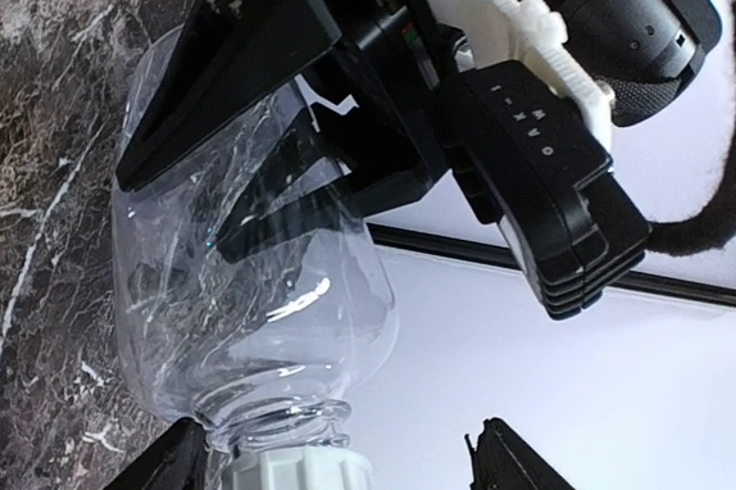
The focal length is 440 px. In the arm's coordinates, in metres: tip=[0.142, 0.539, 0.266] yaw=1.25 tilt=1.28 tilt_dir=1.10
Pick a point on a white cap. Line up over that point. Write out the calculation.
White cap: pixel (307, 485)
Where the gripper would land: left of the image
Offset right in the image ≈ -0.018 m (measured in the arm's xy plane; from this camera angle, the point appears right of the landing spot)
Offset up in the image ≈ 0.017 m
Image right, in the arm's axes = (cos(yaw), sin(yaw)) = (cos(1.25), sin(1.25)) = (0.315, 0.949)
Image up, in the arm's axes = (-sin(yaw), cos(yaw)) = (-0.949, 0.315)
Move = offset right × image right + offset up × image up = -0.018 × (0.315, 0.949) + 0.017 × (-0.949, 0.315) = (-0.022, -0.012) m
Target = tip + move = (0.142, 0.539) + (-0.022, -0.012) = (0.120, 0.527) m
Distance to move = √((-0.022)² + (-0.012)²) = 0.025 m
Lined up before the move (within 0.02 m)? 0.025 ≥ 0.02, so no
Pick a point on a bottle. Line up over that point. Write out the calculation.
Bottle: pixel (255, 299)
Where the gripper would land: left of the image
Offset right in the image ≈ 0.013 m
Offset up in the image ≈ 0.030 m
Image right, in the arm's axes = (cos(yaw), sin(yaw)) = (cos(1.25), sin(1.25)) = (0.315, 0.949)
Image up, in the arm's axes = (-sin(yaw), cos(yaw)) = (-0.949, 0.315)
Move = offset right × image right + offset up × image up = 0.013 × (0.315, 0.949) + 0.030 × (-0.949, 0.315) = (-0.024, 0.022) m
Target = tip + move = (0.142, 0.539) + (-0.024, 0.022) = (0.118, 0.561) m
Distance to move = √((-0.024)² + 0.022²) = 0.033 m
Lined up before the move (within 0.02 m)? 0.033 ≥ 0.02, so no
